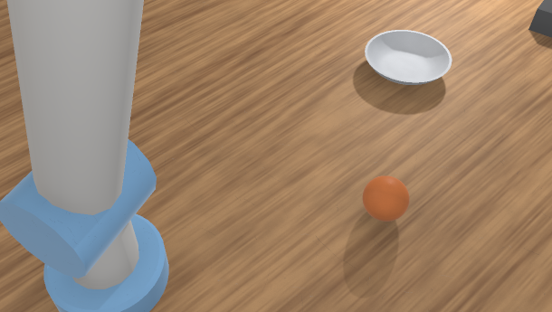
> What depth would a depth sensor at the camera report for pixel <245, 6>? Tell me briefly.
773 mm or so.
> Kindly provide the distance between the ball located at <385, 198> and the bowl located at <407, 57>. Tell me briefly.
Around 257 mm.
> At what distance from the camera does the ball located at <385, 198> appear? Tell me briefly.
Estimated at 505 mm.
